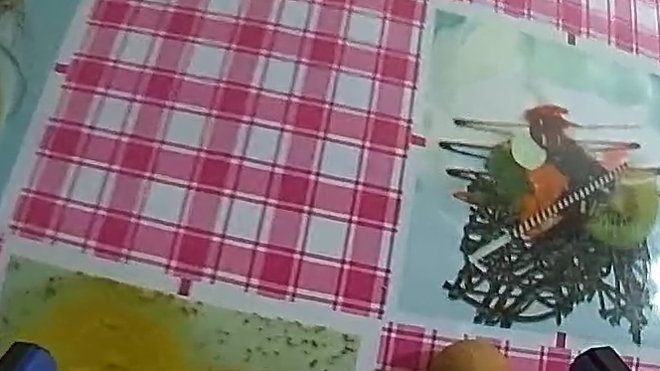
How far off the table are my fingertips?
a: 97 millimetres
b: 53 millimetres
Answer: b
